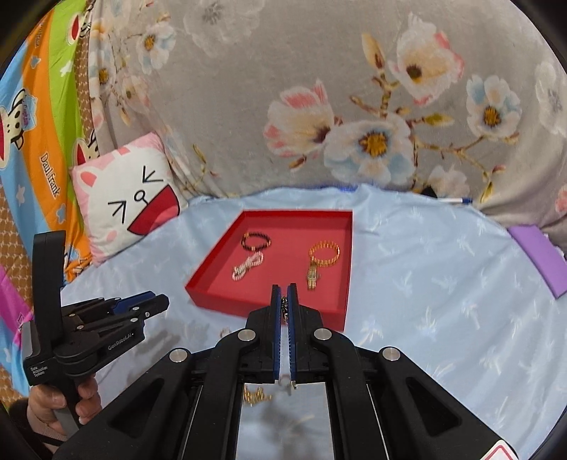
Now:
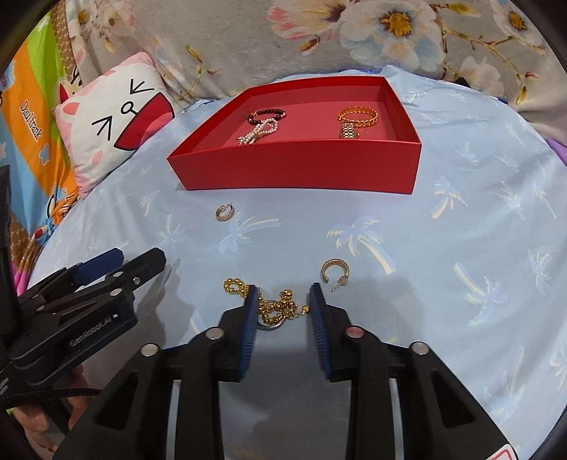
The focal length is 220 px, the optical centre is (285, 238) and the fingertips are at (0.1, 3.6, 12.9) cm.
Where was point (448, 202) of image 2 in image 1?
[368, 337]
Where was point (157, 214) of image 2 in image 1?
[175, 320]
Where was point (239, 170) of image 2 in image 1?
[234, 309]
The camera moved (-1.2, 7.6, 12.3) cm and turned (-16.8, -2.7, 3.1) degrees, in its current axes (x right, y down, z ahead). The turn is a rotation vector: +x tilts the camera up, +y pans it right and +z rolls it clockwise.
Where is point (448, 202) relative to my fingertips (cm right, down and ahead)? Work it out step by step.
Same point in image 1: (368, 337)
Lens distortion: too large to triangulate
Estimated depth ≈ 14.5 cm
Right of the camera ≈ 13.7 cm
Down from the camera ≈ -2.9 cm
Offset = (right, down, depth) - fingertips = (13.7, -2.9, 14.5) - (0.1, 3.6, 12.9) = (13.6, -6.5, 1.6) cm
Is that point where the fingertips would close? no
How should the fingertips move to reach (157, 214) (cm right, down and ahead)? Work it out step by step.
Same point in image 1: (175, 320)
Lens distortion: too large to triangulate
Estimated depth ≈ 22.4 cm
Right of the camera ≈ -14.9 cm
Down from the camera ≈ -2.8 cm
Offset = (right, down, depth) - fingertips = (-14.9, -2.8, 22.4) - (0.1, 3.6, 12.9) = (-15.0, -6.4, 9.5) cm
Is that point where the fingertips would close? no
